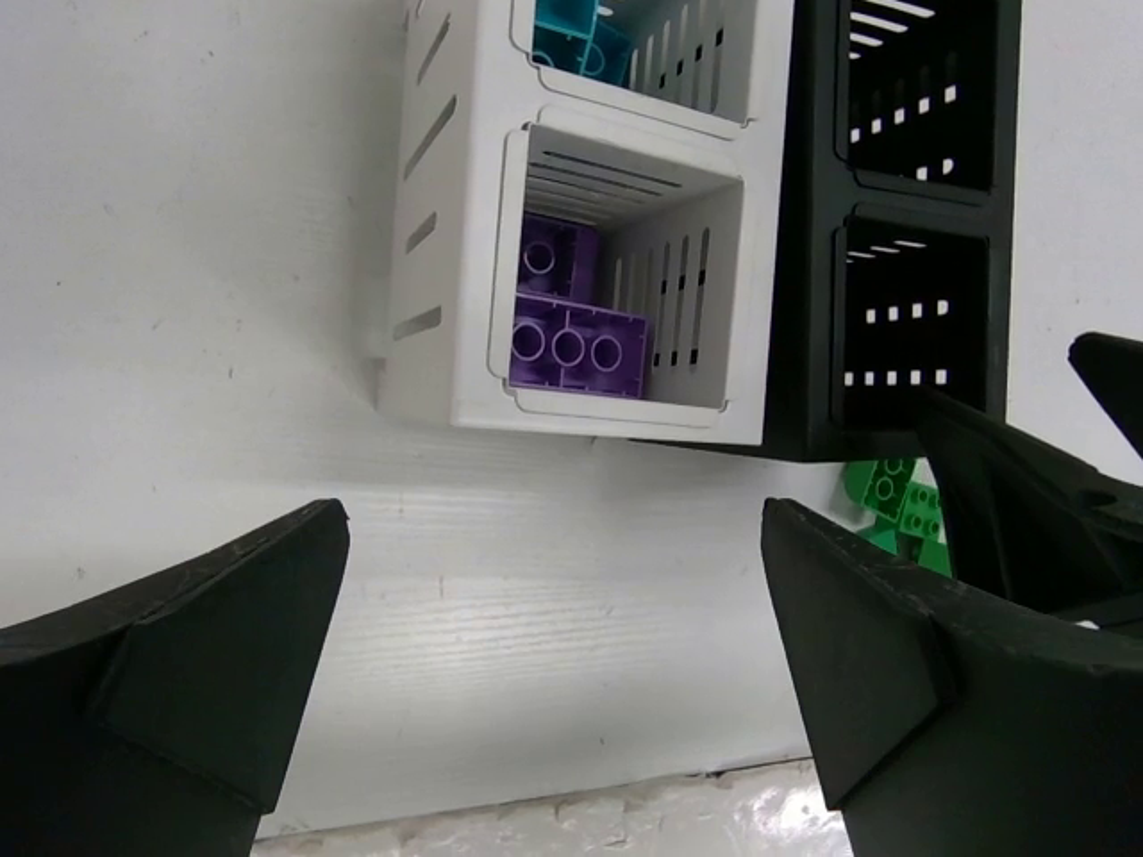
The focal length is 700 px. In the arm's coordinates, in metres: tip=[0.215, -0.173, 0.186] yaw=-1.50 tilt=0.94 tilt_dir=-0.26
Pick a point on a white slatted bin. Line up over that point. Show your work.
White slatted bin: pixel (449, 234)
Going straight down, the gripper lands at: (402, 469)
Error right in the picture ~ -0.007 m (as if seen from straight overhead; perspective puts the point's pixel right of the landing spot)
Error up in the picture ~ 0.074 m
Picture right, in the arm's axes = (cos(yaw), sin(yaw)) = (cos(-1.50), sin(-1.50)) = (0.071, -0.997)
Picture up, in the arm's axes = (-sin(yaw), cos(yaw)) = (0.997, 0.071)
Move = error right * picture right + error up * picture up = -0.007 * (0.071, -0.997) + 0.074 * (0.997, 0.071) = (0.073, 0.012) m
New position = tip + move = (0.215, -0.173) + (0.073, 0.012) = (0.288, -0.161) m
Distance to move = sqrt(0.073**2 + 0.012**2) = 0.074 m
Already lined up (within 0.02 m)? 0.074 >= 0.02, so no
